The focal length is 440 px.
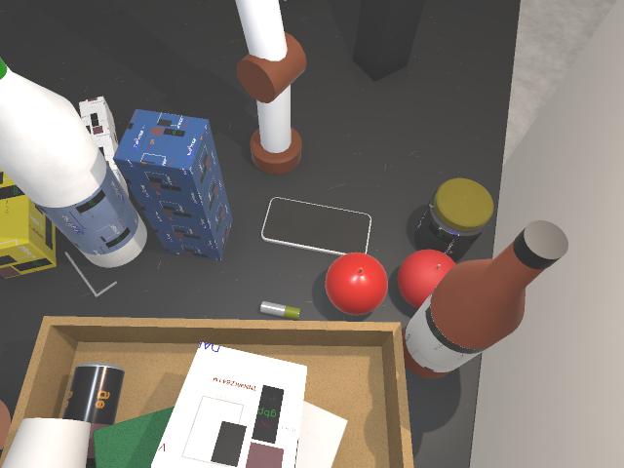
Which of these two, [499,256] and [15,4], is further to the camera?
[15,4]

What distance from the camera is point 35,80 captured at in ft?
2.497

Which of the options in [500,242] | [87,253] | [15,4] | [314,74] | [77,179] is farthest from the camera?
[500,242]

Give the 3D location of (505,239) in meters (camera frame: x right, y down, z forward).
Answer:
(0.506, 0.014, 1.153)

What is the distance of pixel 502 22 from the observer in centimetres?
88.2

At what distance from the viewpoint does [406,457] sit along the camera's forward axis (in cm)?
43.7

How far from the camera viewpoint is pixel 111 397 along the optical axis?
48.5 centimetres

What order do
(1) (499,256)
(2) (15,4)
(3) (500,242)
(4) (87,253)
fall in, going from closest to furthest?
(1) (499,256)
(4) (87,253)
(2) (15,4)
(3) (500,242)

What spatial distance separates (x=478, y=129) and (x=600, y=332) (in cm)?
36.4

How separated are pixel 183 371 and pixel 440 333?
0.310 meters

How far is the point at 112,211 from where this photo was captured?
1.701 ft

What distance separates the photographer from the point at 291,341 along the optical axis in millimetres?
542

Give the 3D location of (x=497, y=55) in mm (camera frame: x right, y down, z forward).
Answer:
(352, -339, 836)

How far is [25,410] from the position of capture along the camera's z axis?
1.463 feet

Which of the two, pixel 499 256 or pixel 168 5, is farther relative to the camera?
pixel 168 5

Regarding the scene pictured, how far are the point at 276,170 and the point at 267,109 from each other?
4.36 inches

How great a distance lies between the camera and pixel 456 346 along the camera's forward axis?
42.0 centimetres

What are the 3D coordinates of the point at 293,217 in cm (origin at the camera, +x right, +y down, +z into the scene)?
(-2.6, -2.3, 64.0)

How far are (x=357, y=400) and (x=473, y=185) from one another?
0.301m

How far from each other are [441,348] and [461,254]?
0.193 m

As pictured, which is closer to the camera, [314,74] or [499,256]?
[499,256]

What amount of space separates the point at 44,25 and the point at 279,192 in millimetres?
581

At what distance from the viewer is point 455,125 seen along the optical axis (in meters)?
0.748
